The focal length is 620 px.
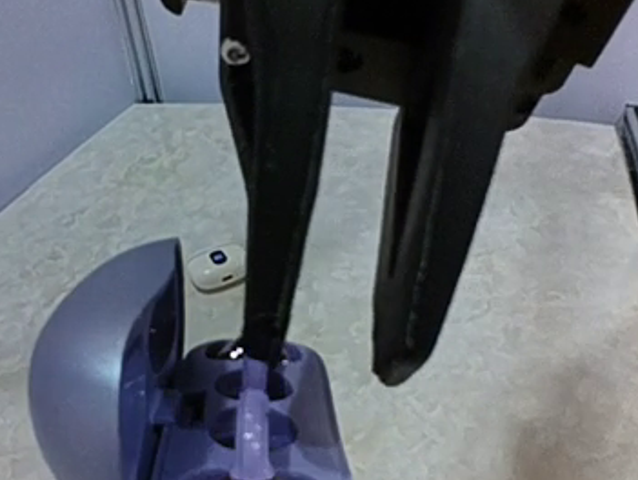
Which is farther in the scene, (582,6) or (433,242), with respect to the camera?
(582,6)

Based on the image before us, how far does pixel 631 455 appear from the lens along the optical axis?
0.346 meters

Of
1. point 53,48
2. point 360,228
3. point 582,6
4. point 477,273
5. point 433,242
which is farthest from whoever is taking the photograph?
point 53,48

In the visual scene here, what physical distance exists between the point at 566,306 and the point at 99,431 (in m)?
0.462

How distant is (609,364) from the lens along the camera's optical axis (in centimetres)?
41.2

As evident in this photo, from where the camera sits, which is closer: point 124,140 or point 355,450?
point 355,450

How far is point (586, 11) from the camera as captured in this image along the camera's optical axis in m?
0.118

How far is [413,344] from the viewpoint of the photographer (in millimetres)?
74

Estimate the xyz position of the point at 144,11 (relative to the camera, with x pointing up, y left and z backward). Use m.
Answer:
(0.364, 0.271, -0.908)

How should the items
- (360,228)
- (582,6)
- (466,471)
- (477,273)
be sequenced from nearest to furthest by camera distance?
(582,6) → (466,471) → (477,273) → (360,228)

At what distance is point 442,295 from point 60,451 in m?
0.050

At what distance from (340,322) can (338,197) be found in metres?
0.188

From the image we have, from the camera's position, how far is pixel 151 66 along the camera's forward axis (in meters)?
0.958

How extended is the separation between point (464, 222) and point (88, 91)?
868mm

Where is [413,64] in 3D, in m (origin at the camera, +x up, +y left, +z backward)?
(0.037, -0.020, -0.126)

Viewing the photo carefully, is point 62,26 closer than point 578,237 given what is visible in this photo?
No

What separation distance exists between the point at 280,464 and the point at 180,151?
0.714m

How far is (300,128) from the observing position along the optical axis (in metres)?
0.073

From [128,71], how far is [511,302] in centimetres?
71.3

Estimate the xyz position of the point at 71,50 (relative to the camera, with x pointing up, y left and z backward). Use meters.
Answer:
(0.268, 0.342, -0.790)

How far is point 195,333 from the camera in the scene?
481mm

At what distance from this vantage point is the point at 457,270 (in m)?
0.074

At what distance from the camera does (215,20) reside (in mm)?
885
